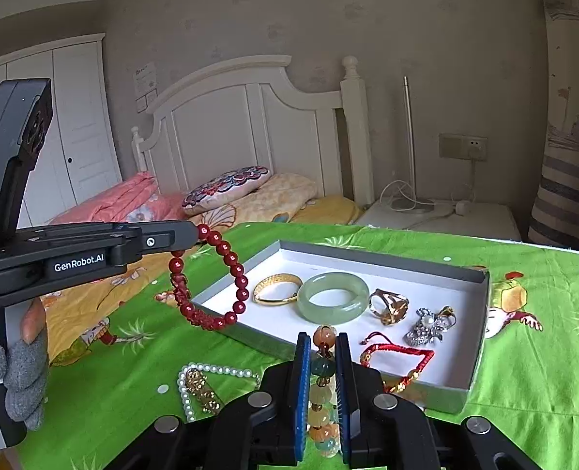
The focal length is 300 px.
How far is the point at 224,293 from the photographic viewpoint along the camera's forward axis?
1.179 feet

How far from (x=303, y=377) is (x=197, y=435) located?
38mm

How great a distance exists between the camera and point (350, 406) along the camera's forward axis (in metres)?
0.066

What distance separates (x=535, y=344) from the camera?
0.193 m

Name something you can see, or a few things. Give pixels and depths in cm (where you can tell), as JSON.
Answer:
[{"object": "grey tray", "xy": [476, 338]}, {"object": "silver brooch", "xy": [433, 325], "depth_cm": 24.1}, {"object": "multicoloured bead bracelet", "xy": [324, 396]}, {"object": "jade bangle", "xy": [333, 296]}, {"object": "gold bangle", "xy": [275, 289]}, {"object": "red string bracelet", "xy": [396, 359]}]

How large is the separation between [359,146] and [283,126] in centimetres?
34.4

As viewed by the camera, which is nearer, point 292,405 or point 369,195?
point 292,405

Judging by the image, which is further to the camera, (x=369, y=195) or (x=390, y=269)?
(x=369, y=195)

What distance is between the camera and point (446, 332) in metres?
0.236

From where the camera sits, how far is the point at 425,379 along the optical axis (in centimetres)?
19.9

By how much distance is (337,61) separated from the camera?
3.330 ft

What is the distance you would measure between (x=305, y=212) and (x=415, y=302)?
82.1 cm

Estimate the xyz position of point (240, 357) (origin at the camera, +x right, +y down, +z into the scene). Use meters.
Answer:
(-0.050, 0.117, 0.271)

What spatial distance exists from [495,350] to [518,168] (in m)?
0.938

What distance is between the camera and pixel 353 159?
3.597 feet

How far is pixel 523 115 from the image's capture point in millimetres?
730

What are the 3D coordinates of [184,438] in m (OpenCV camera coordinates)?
(-0.029, 0.051, 0.061)

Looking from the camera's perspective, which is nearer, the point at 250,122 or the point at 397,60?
the point at 397,60
